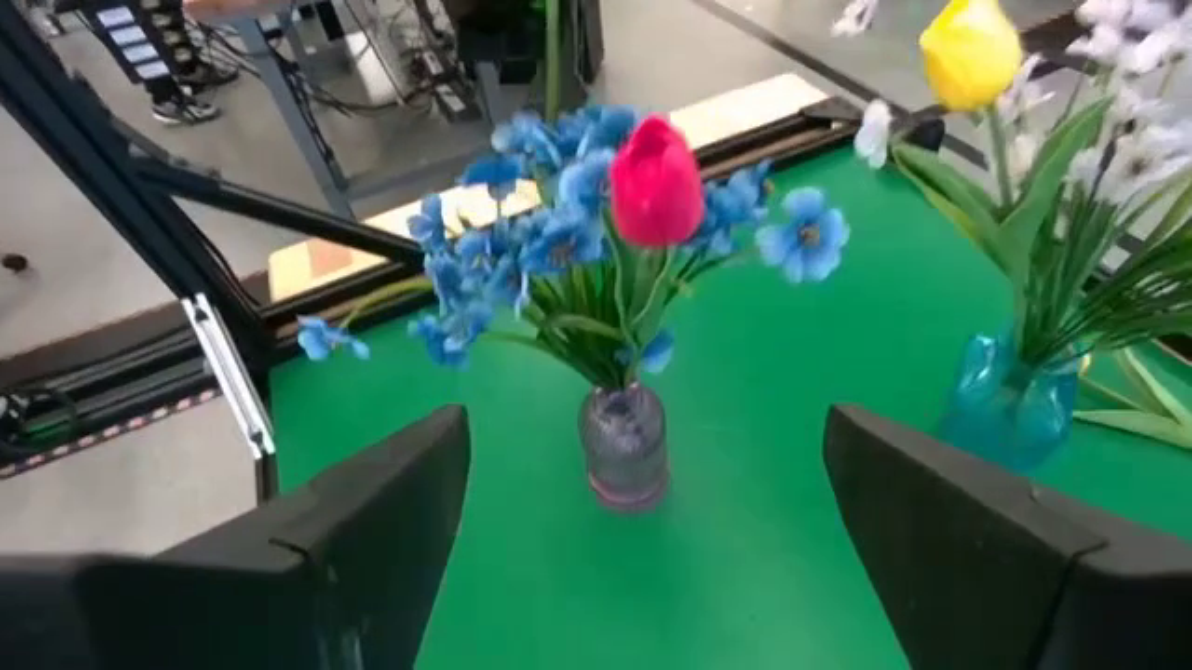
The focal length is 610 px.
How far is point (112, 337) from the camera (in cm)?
195.8
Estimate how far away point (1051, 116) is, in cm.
30.7
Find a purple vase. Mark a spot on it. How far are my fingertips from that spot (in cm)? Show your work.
Where the fingertips would meet: pixel (654, 432), depth ≈ 10.9 cm
Purple vase: pixel (624, 447), depth ≈ 41.3 cm
Forward = object depth - fingertip depth = 41.3 - 10.9 = 30.4 cm
Right of the fingertips ≈ 1.0 cm
Down from the fingertips ≈ 6.2 cm
Total distance = √(forward² + right² + down²) = √(30.4² + 1.0² + 6.2²) = 31.0 cm
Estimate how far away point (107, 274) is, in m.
2.23
